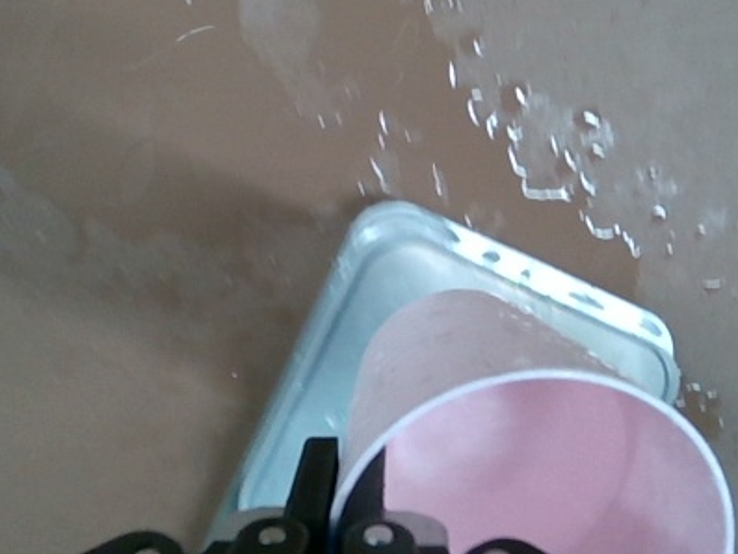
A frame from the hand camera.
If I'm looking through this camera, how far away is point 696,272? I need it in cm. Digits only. 31.4
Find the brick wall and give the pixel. Not in view.
